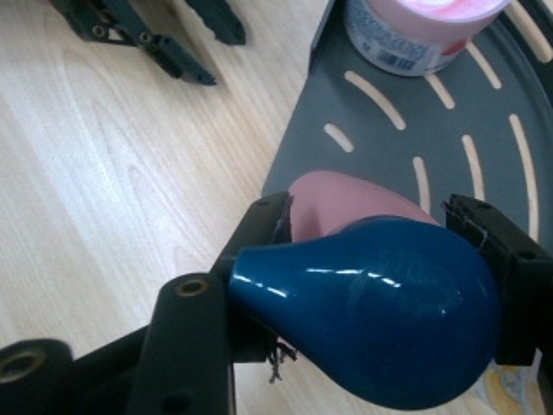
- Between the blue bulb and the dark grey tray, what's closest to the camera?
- the blue bulb
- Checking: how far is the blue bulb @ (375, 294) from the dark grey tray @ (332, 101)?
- ~20.7 centimetres
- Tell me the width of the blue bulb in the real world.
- ~4.1 centimetres
